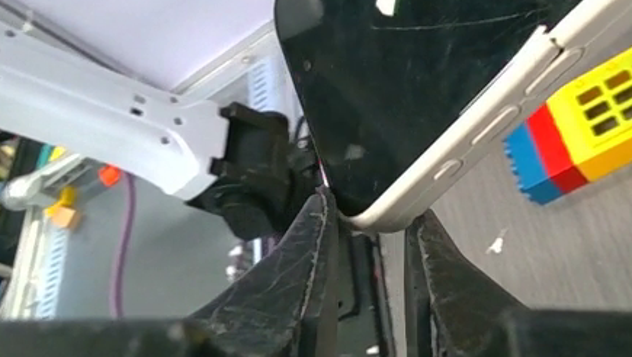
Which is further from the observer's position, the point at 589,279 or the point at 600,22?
the point at 589,279

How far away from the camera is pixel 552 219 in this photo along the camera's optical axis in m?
0.44

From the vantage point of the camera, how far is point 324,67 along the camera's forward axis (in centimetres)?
13.5

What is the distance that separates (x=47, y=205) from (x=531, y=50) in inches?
37.02

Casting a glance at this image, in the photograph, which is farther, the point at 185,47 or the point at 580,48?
the point at 185,47

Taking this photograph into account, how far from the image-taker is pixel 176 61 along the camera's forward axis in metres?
0.84

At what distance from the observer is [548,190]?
436mm

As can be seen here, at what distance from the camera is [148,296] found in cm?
72.1

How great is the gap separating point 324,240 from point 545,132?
36.4cm

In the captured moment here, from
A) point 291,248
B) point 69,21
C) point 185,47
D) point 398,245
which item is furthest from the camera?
point 185,47

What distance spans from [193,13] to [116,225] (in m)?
0.28

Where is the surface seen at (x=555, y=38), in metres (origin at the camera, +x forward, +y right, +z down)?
(0.086, 0.034, -0.020)

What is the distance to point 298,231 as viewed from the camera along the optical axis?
4.72 inches

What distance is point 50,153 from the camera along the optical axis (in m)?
0.98

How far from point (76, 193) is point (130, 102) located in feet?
1.77

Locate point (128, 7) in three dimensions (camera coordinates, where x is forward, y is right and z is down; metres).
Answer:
(0.763, -0.220, -0.203)

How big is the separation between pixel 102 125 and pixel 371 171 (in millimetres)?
343

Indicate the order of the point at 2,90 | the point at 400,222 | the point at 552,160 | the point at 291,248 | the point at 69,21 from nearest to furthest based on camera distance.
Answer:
the point at 291,248 → the point at 400,222 → the point at 2,90 → the point at 552,160 → the point at 69,21

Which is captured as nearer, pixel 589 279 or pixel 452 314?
pixel 452 314

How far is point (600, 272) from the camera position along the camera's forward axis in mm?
402

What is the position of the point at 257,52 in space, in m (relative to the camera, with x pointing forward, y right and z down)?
(0.782, -0.070, -0.156)

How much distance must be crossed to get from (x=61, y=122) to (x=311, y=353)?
0.39 meters

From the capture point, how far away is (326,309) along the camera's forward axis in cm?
8.8
